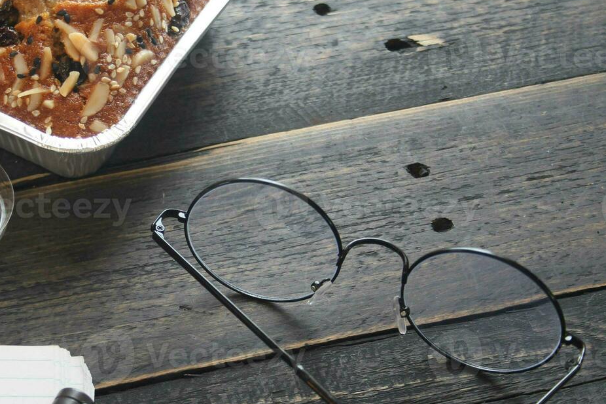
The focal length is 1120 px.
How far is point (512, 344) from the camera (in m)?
0.348
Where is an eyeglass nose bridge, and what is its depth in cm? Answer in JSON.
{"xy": [342, 258], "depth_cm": 35.6}
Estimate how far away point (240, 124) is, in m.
0.392
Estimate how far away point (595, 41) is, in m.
0.414
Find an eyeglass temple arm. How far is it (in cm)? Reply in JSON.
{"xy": [300, 371], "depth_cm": 31.7}
